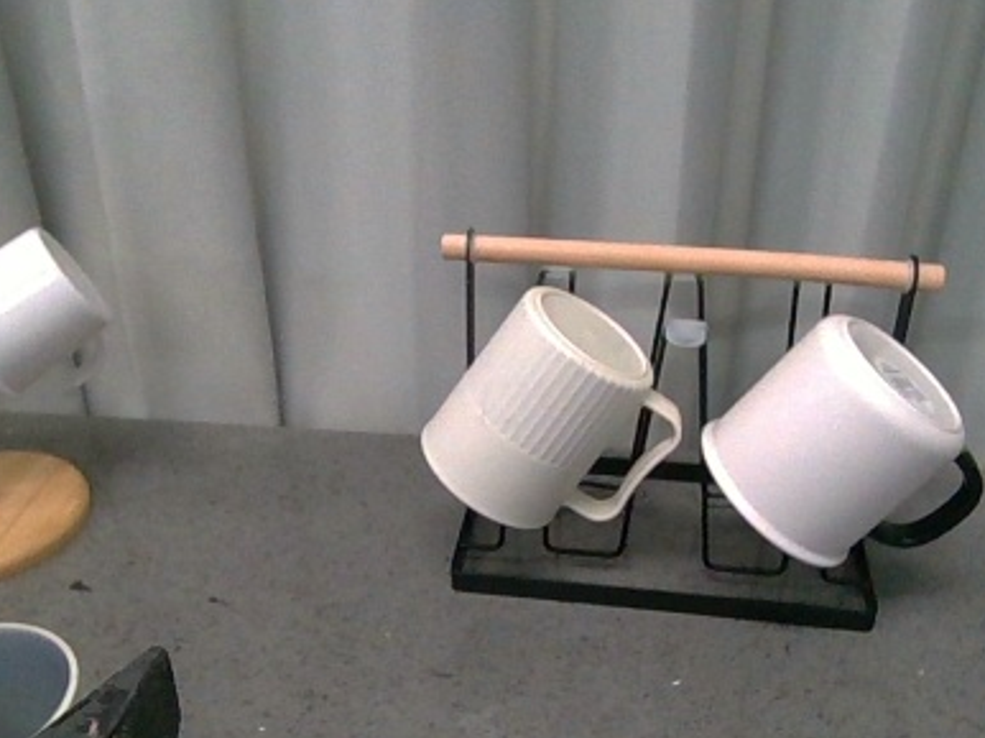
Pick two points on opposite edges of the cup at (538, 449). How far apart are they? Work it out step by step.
Physical span ≈ 11.3 cm
Endpoints: (486, 518), (626, 335)
Apparent span = √((626 - 486)² + (518 - 335)²) = 230 px
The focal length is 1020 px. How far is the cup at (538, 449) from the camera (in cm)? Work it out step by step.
Depth = focal length × physical span / apparent span = 1020 × 11.3 / 230 = 50.1 cm
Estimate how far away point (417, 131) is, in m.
0.585
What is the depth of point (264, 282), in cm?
66.9
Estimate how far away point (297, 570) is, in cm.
57.0
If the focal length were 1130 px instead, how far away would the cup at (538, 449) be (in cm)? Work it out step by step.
Depth = focal length × physical span / apparent span = 1130 × 11.3 / 230 = 55.5 cm
